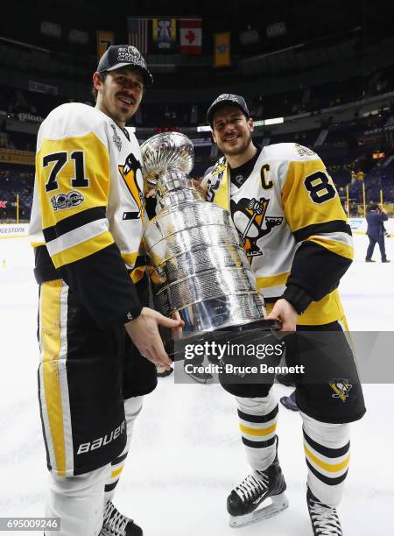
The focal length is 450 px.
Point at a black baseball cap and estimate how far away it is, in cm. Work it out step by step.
Pixel: (124, 60)
Edge pixels: (102, 54), (152, 76)
Size in pixels = sqrt((152 - 102)^2 + (76 - 54)^2) = 55 px
Physical size: about 20.3 cm
Depth = focal length * physical size / size in pixels = 450 * 20.3 / 55 = 166.1 cm
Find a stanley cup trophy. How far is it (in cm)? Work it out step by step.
Pixel: (195, 253)
Edge pixels: (157, 136), (223, 335)
Size in pixels = sqrt((223 - 157)^2 + (335 - 136)^2) = 210 px
Physical size: about 79.4 cm
Depth = focal length * physical size / size in pixels = 450 * 79.4 / 210 = 170.1 cm
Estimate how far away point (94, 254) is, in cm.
137.5
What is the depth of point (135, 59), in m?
1.700
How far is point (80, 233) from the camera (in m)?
1.377
